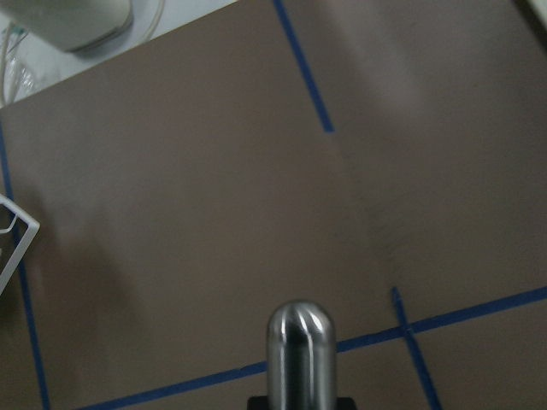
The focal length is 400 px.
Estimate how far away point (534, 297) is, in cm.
35.2
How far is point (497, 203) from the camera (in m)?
0.373
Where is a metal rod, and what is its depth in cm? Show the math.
Position in the image: (301, 328)
Endpoints: (267, 355), (334, 355)
Size in the image = 334 - 267 = 67 px
Real size: about 2.2 cm
Distance from the camera = focal length * real size / size in the image = 400 * 2.2 / 67 = 13.1 cm
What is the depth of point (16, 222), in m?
0.499
